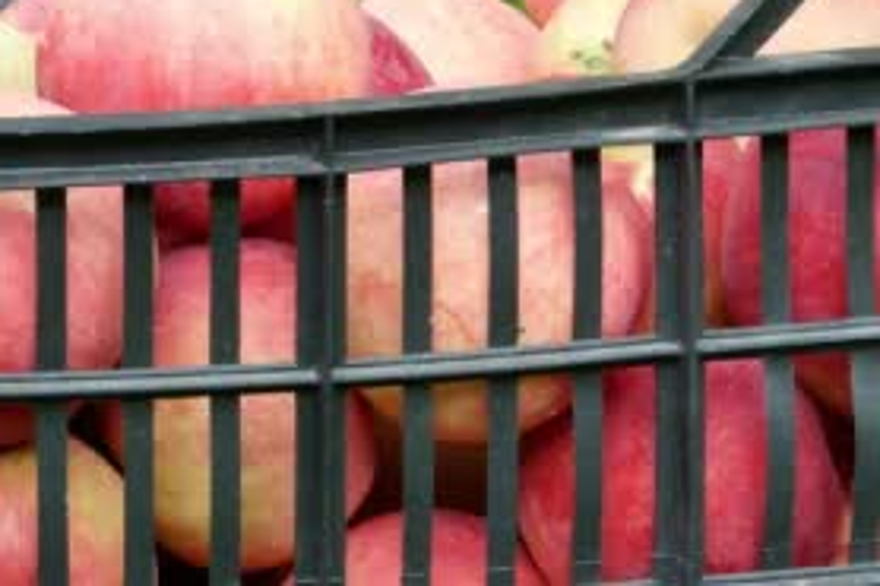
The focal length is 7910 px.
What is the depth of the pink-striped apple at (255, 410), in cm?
164.9
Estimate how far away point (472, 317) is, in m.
1.648
